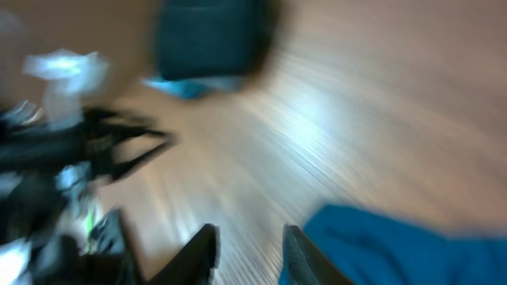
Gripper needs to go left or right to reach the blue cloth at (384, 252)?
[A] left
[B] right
B

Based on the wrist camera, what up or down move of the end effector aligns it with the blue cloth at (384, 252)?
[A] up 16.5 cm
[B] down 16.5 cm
B

